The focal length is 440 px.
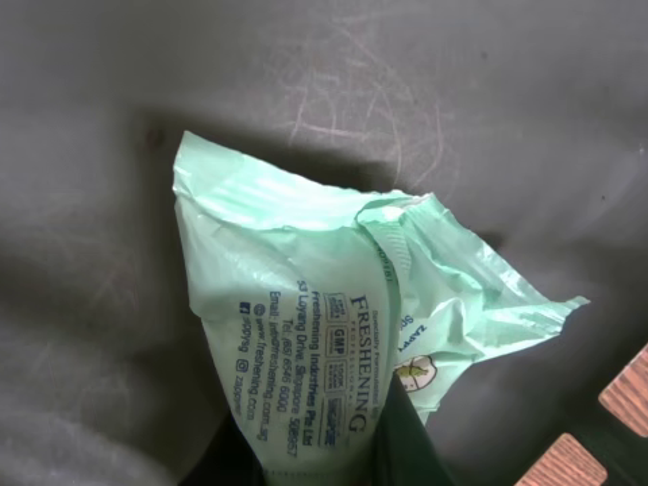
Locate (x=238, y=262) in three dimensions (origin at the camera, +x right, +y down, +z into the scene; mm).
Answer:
(-14, 3, 72)

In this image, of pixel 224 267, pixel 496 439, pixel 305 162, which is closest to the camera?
pixel 224 267

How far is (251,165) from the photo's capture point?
0.080 m

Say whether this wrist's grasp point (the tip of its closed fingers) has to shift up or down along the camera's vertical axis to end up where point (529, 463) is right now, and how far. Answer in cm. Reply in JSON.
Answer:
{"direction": "down", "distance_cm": 2.2}

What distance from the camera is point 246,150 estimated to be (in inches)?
3.51

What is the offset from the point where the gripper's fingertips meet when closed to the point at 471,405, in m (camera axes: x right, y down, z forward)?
(0.043, 0.009, 0.021)

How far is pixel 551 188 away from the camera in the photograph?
105 millimetres

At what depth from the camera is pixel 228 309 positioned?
2.77 inches

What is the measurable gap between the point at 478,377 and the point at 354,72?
8.1 centimetres

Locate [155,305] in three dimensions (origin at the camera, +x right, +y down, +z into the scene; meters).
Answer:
(-0.038, 0.014, 0.096)

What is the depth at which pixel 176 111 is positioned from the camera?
8.4cm

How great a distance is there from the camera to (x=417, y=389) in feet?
0.318

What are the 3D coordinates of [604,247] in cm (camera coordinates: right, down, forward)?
(6.9, 0.1, 11.0)

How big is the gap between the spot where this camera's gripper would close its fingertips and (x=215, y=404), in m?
0.027

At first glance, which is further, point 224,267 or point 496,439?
point 496,439

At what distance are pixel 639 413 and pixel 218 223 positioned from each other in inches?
3.96

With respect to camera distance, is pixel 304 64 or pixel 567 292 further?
pixel 567 292

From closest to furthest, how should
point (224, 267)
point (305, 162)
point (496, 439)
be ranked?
point (224, 267) < point (305, 162) < point (496, 439)

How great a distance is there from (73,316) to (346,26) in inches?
3.29

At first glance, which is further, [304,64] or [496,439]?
[496,439]

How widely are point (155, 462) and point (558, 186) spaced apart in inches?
4.77

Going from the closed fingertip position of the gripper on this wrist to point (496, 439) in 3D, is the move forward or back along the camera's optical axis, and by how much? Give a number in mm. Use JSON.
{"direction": "forward", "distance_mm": 21}

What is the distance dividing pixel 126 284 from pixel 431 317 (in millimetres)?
65

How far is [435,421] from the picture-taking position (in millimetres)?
117

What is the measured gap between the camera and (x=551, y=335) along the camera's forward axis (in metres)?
0.098

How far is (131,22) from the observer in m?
0.078
